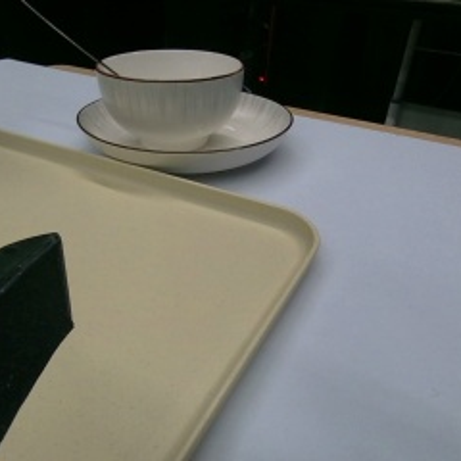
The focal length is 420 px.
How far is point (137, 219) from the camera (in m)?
0.256
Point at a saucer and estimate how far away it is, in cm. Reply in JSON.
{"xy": [221, 156], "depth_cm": 29.2}
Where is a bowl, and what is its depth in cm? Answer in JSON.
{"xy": [169, 97], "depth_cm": 28.1}
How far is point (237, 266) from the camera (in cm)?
22.2
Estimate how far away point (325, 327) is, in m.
0.191
